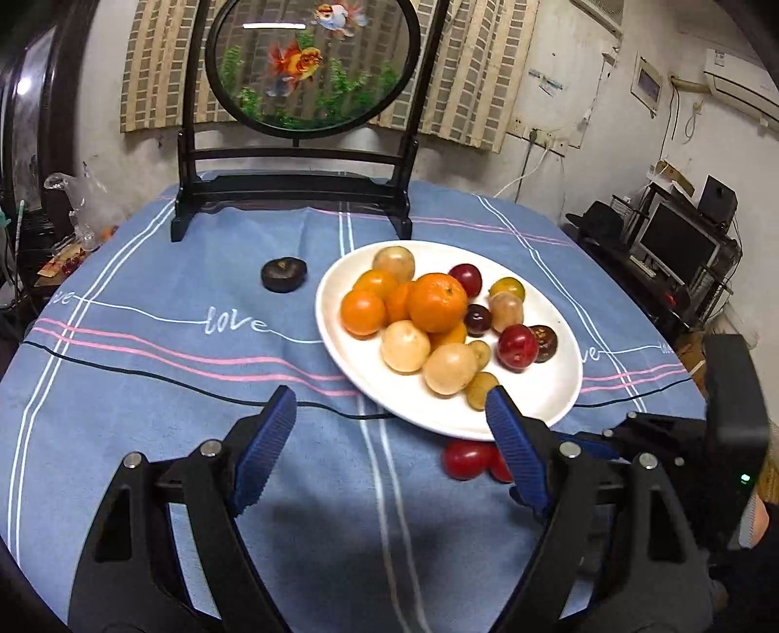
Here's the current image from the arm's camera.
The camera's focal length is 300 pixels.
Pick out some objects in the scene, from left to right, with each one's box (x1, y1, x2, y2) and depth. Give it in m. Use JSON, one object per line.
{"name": "black round object", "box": [261, 257, 307, 293], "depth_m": 0.281}
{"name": "orange fruit", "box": [340, 289, 387, 337], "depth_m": 0.233}
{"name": "orange fruit", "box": [352, 269, 398, 300], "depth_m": 0.263}
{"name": "beige round fruit", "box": [371, 245, 415, 283], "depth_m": 0.289}
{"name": "beige round fruit", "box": [381, 320, 430, 373], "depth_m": 0.215}
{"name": "orange fruit", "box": [385, 282, 412, 324], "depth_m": 0.239}
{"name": "orange fruit", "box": [407, 273, 468, 333], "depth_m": 0.203}
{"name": "beige round fruit", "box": [422, 343, 478, 395], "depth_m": 0.200}
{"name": "orange fruit", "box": [429, 321, 467, 350], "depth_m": 0.235}
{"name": "dark red cherry tomato", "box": [442, 440, 495, 481], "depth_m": 0.168}
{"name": "beige round fruit", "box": [465, 372, 499, 411], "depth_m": 0.205}
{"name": "beige round fruit", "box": [468, 340, 492, 372], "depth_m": 0.232}
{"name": "beige round fruit", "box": [488, 291, 524, 334], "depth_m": 0.265}
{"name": "dark red cherry tomato", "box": [489, 447, 514, 484], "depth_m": 0.168}
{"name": "black round object", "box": [530, 325, 558, 363], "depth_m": 0.262}

